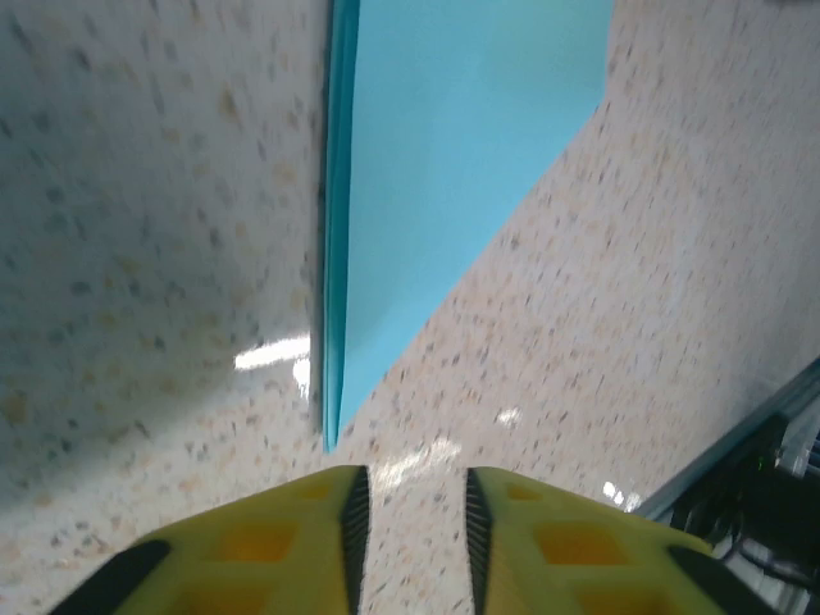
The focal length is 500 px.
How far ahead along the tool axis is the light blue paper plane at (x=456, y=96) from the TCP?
Approximately 0.066 meters.

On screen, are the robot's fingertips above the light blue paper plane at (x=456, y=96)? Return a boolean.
False.

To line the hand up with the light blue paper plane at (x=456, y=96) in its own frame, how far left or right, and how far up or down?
Right by 0.009 meters; up by 0.063 meters.

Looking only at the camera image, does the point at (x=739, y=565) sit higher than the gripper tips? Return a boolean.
False.

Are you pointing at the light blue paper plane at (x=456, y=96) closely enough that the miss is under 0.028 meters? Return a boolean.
False

